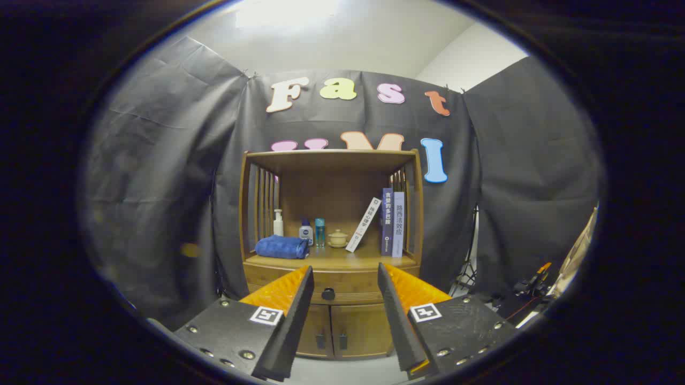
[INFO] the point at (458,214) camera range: 98.3 cm
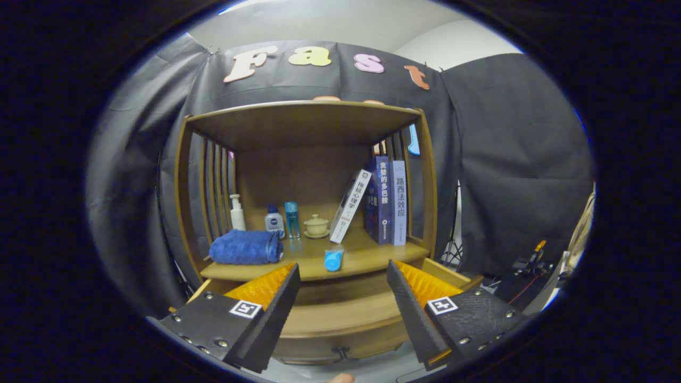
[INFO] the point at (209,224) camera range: 35.7 cm
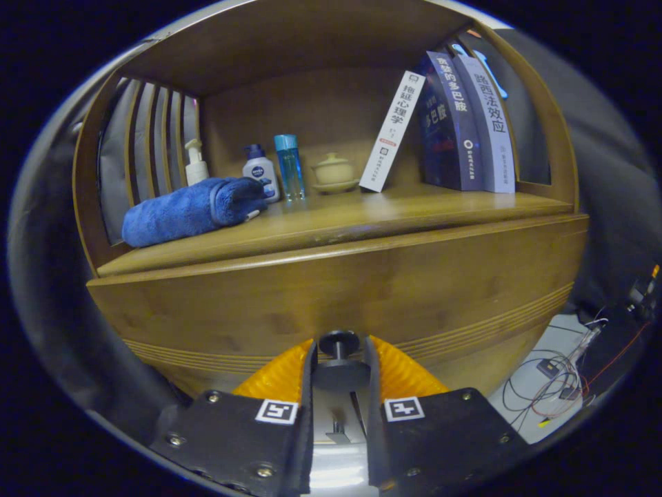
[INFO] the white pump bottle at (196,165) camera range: 36.0 cm
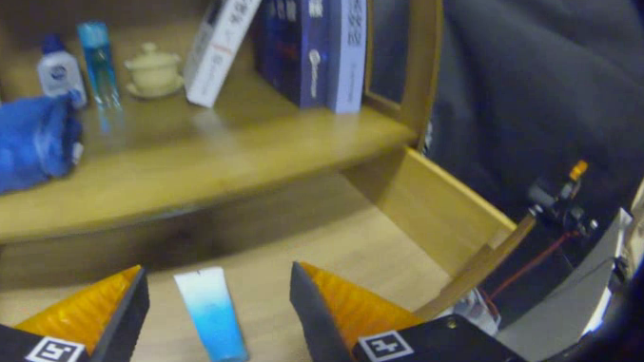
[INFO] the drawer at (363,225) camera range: 37.1 cm
